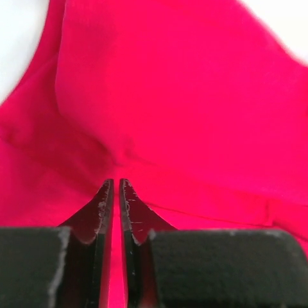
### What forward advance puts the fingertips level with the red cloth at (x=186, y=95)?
4.6 centimetres

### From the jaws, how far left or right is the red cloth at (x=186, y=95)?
4.5 centimetres right

